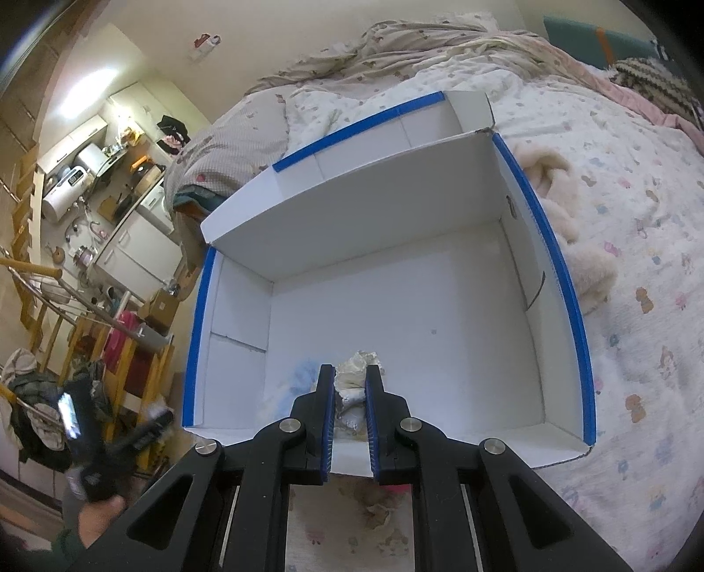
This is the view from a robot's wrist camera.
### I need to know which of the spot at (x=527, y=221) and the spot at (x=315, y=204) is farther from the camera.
When the spot at (x=527, y=221) and the spot at (x=315, y=204) are compared by camera distance, the farther is the spot at (x=315, y=204).

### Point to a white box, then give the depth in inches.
(x=396, y=308), 11.3 inches

